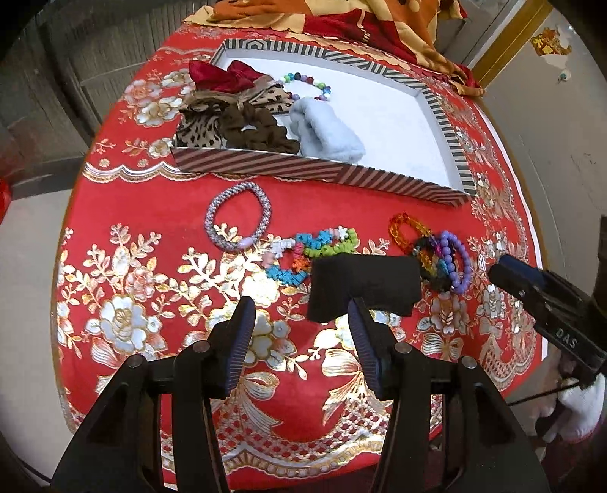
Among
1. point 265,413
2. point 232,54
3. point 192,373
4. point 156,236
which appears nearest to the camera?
point 192,373

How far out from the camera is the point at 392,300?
0.584 ft

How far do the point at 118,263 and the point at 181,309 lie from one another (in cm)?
7.3

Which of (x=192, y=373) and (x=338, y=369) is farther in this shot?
(x=338, y=369)

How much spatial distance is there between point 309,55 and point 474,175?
1.050ft

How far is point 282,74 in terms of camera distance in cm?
25.7

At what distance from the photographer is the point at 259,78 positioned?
0.205m

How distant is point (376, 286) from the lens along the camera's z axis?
0.171 meters

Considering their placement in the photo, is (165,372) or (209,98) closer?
(165,372)

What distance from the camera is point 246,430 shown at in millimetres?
143

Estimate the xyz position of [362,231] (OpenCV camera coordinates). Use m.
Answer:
(0.058, -0.015, 0.211)

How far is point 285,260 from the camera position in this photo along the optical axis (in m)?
0.188

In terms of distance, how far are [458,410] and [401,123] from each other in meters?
0.333

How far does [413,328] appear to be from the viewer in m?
0.196

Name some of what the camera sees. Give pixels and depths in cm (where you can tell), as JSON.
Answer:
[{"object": "silver-pink rope bracelet", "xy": [237, 216]}, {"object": "black block", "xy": [364, 284], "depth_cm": 16.8}, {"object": "multicolored star-bead bracelet", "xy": [311, 250]}, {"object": "striped tray", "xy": [318, 173], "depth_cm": 19.9}, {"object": "beaded bracelet", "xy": [307, 85]}]

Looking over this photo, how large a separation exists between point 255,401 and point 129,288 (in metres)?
0.137

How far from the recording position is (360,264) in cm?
17.1

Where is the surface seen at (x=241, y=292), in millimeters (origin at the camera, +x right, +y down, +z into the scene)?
(-46, 35, 175)
